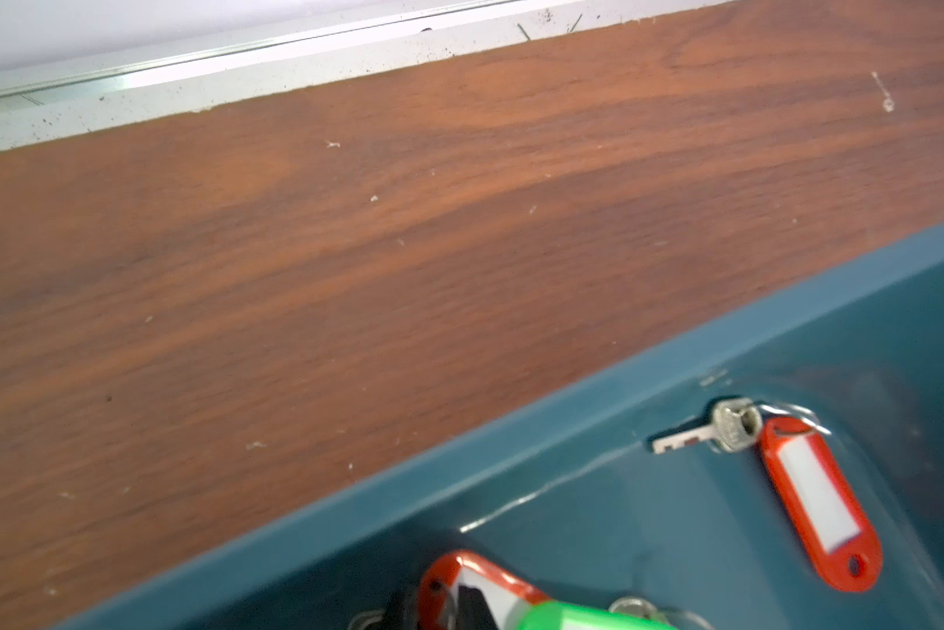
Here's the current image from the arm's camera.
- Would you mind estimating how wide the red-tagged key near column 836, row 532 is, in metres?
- I'd say 0.019 metres.
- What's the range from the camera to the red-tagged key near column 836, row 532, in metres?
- Somewhere near 0.109 metres.
